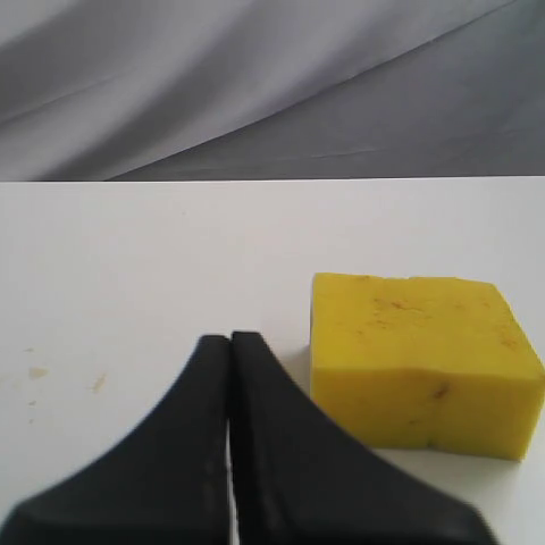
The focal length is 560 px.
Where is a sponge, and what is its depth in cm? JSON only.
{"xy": [420, 359], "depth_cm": 30.8}
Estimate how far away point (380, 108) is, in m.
1.095
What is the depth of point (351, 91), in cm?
107.8
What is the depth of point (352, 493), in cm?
6.3
